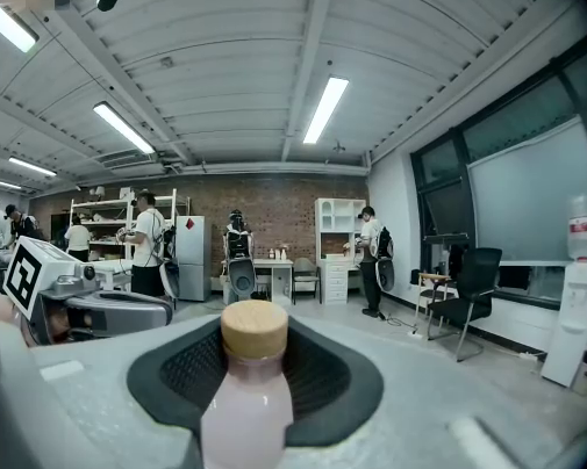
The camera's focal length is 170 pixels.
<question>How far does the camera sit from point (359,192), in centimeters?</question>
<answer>about 375.5 centimeters</answer>
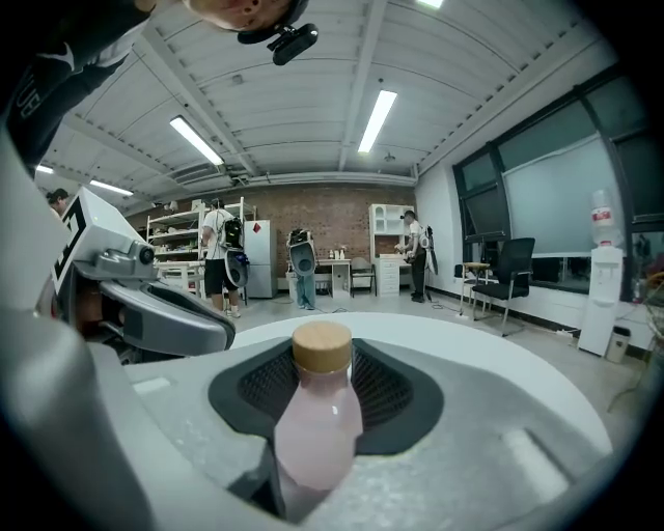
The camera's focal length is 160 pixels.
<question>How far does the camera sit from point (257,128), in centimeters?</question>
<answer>about 188.3 centimeters</answer>
